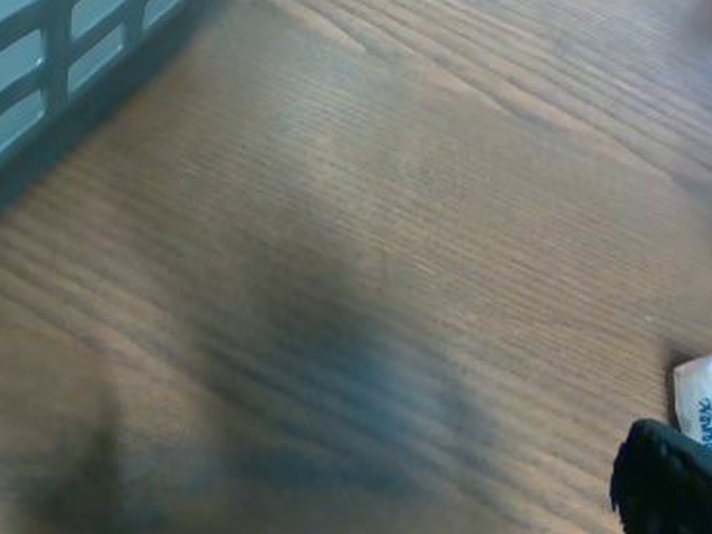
The distance between the lens and point <275, 353> is 0.205 m.
distance from point <275, 353> to point <687, 260> is roughly 0.190 m
From the lens, point <55, 449> is about 0.171 m away.
The distance between the camera and point <353, 411> comes out to 0.204 m.
The distance from the camera to point <262, 219> is 0.227 m.
The camera is separated from point <687, 260> by 0.284 m.
